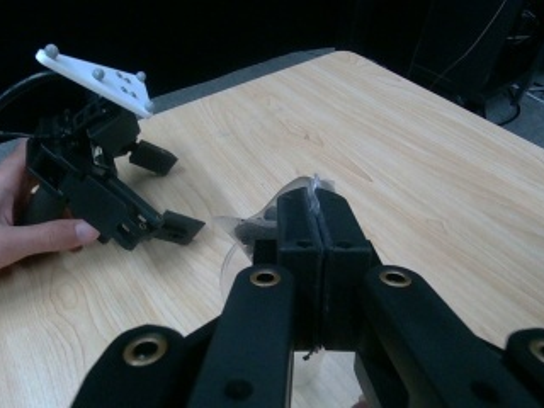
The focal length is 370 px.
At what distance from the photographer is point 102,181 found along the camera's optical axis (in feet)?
0.808

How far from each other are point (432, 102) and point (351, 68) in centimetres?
12.6

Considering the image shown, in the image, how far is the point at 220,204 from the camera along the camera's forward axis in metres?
0.343

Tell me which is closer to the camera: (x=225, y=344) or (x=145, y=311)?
(x=225, y=344)

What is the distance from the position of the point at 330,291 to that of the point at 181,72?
3.597ft

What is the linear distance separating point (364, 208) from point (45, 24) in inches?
32.53

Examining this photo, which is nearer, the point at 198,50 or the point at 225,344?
the point at 225,344

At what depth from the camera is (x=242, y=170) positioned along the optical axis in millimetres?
376

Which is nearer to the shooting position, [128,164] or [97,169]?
[97,169]

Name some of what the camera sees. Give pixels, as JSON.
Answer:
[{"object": "clear plastic cup", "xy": [252, 232]}]

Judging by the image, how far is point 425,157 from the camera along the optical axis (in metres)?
0.395

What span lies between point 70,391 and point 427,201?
32.3 centimetres

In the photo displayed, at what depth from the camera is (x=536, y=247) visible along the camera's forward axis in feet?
1.032

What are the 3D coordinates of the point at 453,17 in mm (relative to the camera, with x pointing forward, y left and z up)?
(1348, -665, 684)

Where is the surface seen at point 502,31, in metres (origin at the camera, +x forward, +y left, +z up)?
(1.283, -0.806, 0.604)

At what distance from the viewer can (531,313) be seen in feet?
0.895

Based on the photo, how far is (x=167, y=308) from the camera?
0.270 m

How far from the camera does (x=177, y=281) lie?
286 millimetres
